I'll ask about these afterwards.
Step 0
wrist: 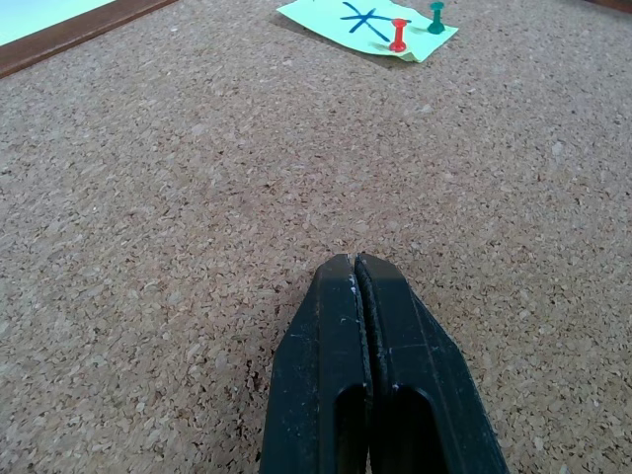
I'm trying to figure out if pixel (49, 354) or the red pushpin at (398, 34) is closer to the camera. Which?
pixel (49, 354)
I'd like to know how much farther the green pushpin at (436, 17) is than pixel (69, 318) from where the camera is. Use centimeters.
8.6 centimeters
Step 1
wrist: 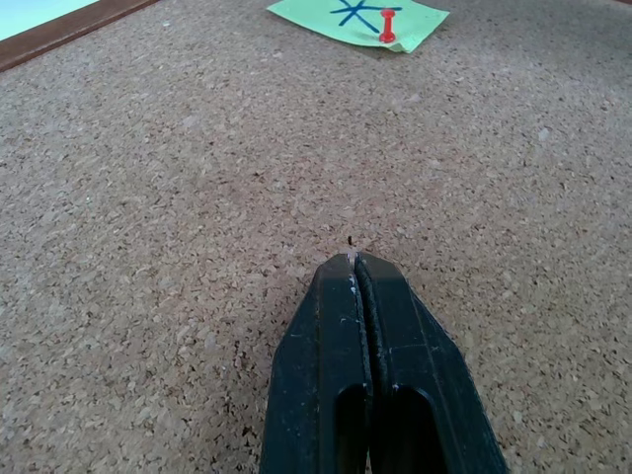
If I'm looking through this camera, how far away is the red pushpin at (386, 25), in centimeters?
17.7 centimeters
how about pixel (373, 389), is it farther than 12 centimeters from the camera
no
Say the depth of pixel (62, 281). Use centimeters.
10.4 centimeters
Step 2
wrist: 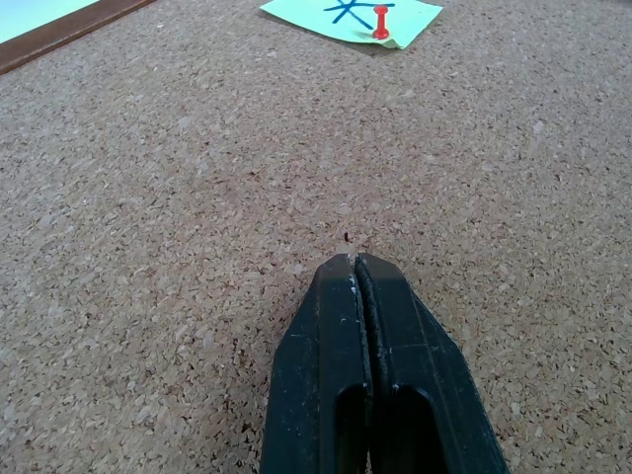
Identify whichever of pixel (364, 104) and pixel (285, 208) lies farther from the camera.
pixel (364, 104)
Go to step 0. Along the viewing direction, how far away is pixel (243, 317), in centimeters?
9.9 centimeters
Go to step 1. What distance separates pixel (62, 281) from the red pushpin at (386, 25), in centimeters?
16.5 centimeters
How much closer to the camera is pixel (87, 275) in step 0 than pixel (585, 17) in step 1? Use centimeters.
9.5 centimeters
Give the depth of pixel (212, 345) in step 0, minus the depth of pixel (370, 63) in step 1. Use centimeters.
-7.3 centimeters
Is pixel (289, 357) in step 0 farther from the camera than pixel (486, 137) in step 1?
no
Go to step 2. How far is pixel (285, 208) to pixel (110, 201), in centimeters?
5.4 centimeters
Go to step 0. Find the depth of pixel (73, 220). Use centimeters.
11.4 centimeters
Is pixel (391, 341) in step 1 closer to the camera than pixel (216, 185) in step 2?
yes
